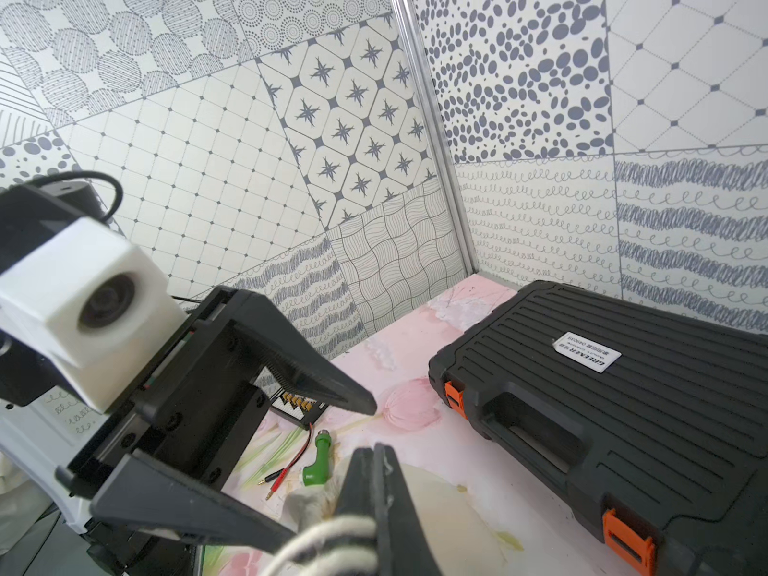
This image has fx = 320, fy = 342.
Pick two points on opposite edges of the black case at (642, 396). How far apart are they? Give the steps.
True size ≈ 27.8 cm
Edge pixels: (605, 543), (664, 312)
Apparent size = sqrt((664 - 605)^2 + (543 - 312)^2) = 238 px
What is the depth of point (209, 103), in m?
0.606
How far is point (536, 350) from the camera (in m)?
0.453
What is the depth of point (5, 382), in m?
0.194
